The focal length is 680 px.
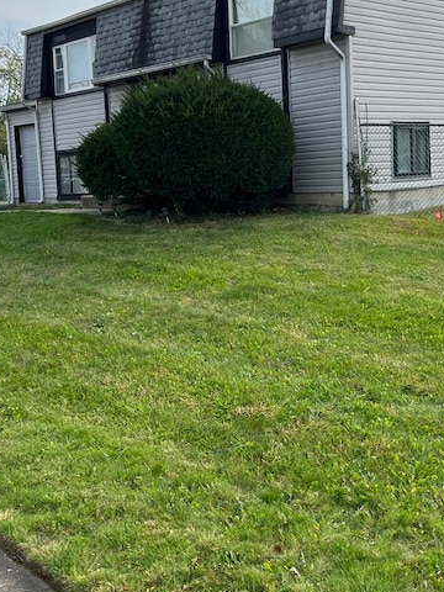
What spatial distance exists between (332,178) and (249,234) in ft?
11.2

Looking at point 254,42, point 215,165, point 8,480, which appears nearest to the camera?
point 8,480

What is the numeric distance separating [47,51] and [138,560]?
697 inches

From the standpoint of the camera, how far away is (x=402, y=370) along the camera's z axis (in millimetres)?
4407

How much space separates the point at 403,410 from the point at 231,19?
11.3 meters

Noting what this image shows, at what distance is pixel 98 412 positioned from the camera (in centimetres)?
419

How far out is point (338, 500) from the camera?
304 centimetres

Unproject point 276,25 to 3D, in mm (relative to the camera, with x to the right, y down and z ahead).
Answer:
(990, -4903, 11786)

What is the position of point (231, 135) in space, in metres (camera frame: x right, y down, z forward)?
(0.14, -2.49, 10.24)

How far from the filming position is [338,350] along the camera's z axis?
4.83 m

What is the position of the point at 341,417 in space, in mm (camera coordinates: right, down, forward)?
(659, 663, 3801)

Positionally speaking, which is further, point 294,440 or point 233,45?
point 233,45

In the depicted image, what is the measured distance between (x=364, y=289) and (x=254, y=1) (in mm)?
8650

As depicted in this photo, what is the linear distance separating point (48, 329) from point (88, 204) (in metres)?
9.85

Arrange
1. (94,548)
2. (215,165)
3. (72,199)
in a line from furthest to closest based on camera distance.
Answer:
(72,199) > (215,165) > (94,548)

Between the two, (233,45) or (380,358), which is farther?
(233,45)

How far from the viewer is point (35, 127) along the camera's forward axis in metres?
19.6

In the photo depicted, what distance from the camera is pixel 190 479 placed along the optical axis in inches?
130

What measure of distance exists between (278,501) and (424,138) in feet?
36.7

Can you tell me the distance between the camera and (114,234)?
33.2 feet

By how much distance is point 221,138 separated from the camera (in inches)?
401

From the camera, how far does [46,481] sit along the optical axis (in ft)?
11.2

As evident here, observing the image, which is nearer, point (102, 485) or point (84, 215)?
point (102, 485)
